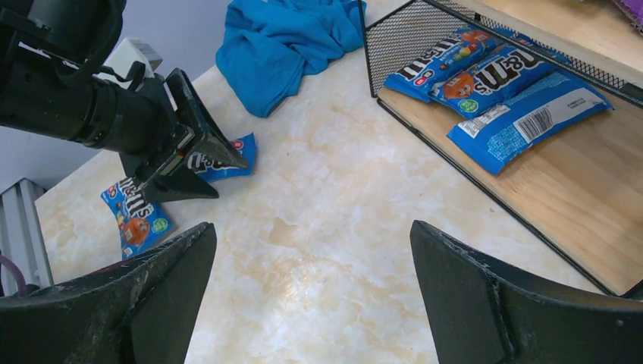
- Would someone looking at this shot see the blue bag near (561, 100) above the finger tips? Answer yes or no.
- yes
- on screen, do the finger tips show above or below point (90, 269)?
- above
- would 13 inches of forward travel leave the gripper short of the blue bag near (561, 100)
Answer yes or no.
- no
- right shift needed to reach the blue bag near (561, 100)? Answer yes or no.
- yes
